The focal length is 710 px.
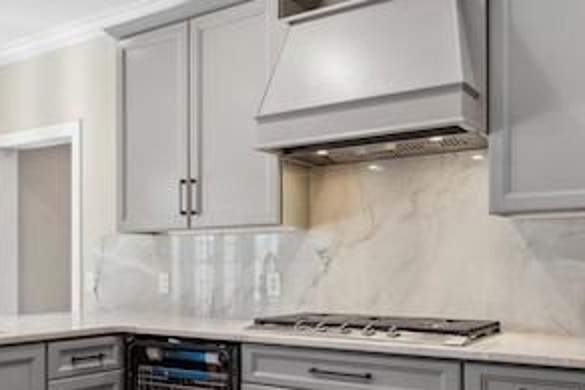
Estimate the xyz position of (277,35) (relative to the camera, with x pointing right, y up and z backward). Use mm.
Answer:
(-76, 686, -3155)

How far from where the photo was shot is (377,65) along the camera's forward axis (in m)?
2.79

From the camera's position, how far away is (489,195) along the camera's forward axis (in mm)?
2637

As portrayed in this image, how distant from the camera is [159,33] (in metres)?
3.52

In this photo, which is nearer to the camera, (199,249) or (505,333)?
(505,333)

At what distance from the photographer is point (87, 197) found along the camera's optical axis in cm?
420

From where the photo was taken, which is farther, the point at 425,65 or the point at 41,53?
the point at 41,53

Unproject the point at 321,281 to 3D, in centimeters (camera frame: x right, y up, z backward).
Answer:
(13, -41, -333)

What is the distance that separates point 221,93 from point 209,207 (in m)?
0.53

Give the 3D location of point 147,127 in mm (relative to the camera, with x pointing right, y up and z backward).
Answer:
(-733, 337, -3522)

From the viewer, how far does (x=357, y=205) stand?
326 centimetres

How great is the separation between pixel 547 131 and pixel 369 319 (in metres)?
0.96

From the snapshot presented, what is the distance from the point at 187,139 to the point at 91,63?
1.29m

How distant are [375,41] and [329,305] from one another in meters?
1.20

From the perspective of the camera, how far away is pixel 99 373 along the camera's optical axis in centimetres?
295

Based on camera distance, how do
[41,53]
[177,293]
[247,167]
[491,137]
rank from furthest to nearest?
1. [41,53]
2. [177,293]
3. [247,167]
4. [491,137]

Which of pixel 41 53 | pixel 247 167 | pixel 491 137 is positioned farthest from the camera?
pixel 41 53

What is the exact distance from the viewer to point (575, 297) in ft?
9.04

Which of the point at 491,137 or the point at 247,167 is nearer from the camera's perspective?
the point at 491,137

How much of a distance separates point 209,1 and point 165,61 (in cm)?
37

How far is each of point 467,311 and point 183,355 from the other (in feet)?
3.90

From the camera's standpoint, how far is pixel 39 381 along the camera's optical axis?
2680mm

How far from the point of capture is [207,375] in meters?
2.81
